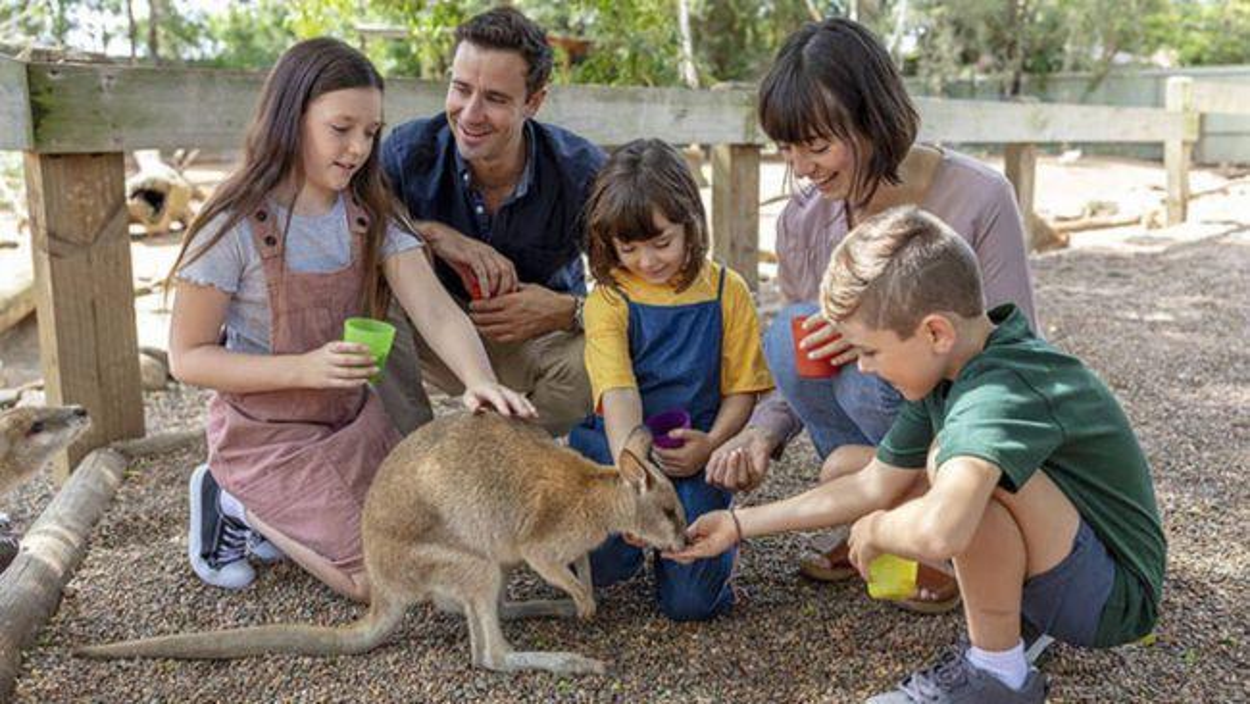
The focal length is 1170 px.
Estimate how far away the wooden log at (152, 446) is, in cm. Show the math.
Edge pixels: (114, 452), (204, 432)
Real size ~ 27.2 cm
Apparent size = sqrt((204 - 114)**2 + (452 - 432)**2) = 92 px
Distance from the camera = focal length * real size / apparent size = 1170 * 27.2 / 92 = 345.9 cm
